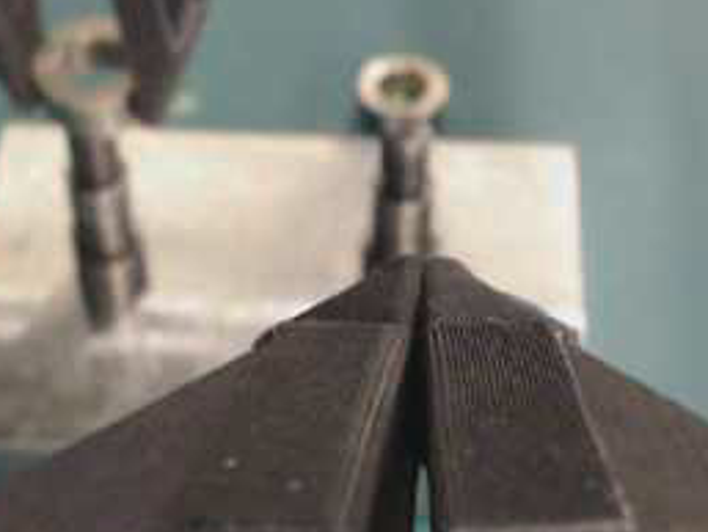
### How far from the camera would you say the spot at <552, 224> is?
About 16.1 inches.

### If you stretched a string from the spot at <191, 144> straight to the spot at <535, 166>, how long would it be?
About 3.2 inches.

### Checking: how far is the spot at <15, 249> from my camera right now?
About 15.6 inches.

### What depth would a depth sensor at the camera report for the spot at <298, 34>?
About 18.6 inches.

### How far off is the spot at <535, 166> from whoever took this picture?
About 16.5 inches.

### How much distance separates the camera from the spot at <684, 376>?
About 15.7 inches.

